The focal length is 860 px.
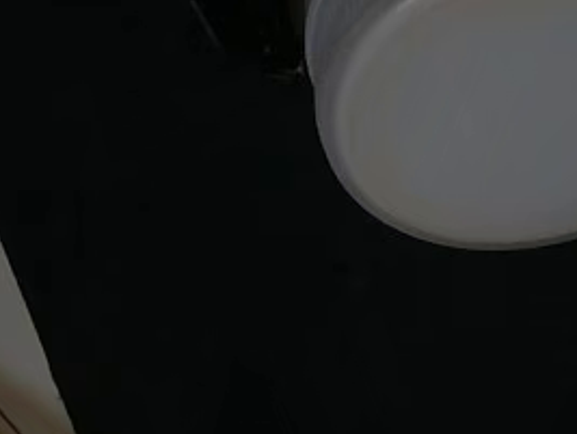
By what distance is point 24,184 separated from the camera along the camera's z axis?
0.780m

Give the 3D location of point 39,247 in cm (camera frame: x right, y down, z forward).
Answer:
(-21.4, 2.6, 78.3)

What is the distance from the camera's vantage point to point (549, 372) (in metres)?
0.651

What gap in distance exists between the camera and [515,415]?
0.663 metres

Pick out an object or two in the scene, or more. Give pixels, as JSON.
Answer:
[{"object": "clear jar", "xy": [506, 5]}]

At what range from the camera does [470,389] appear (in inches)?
26.45

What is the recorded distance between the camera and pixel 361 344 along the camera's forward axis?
69.4cm

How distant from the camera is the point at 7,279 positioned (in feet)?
2.621

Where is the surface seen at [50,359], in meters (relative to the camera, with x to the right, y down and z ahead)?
(-0.206, 0.125, 0.793)

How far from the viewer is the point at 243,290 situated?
722 millimetres

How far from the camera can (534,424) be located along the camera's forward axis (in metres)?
0.660
